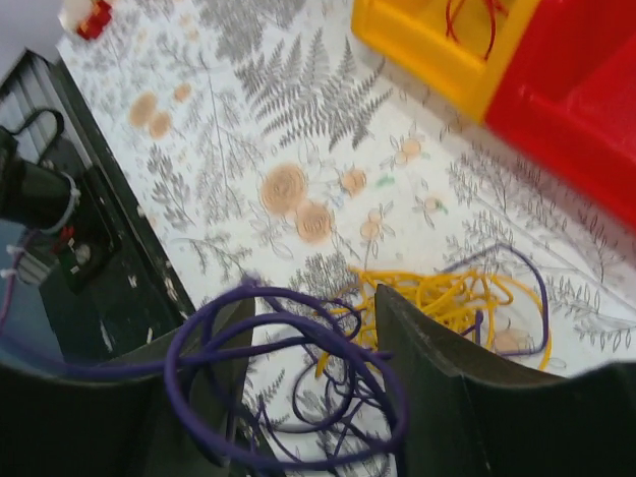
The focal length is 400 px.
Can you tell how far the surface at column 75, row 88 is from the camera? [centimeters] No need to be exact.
around 50 cm
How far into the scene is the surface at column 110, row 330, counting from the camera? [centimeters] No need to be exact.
around 35 cm
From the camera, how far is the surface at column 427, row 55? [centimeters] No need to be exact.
around 23 cm
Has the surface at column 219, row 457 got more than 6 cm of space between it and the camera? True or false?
true
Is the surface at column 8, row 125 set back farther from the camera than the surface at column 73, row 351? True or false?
true
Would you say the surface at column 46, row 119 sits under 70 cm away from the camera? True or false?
true
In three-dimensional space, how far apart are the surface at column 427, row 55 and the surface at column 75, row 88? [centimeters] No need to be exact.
around 46 cm
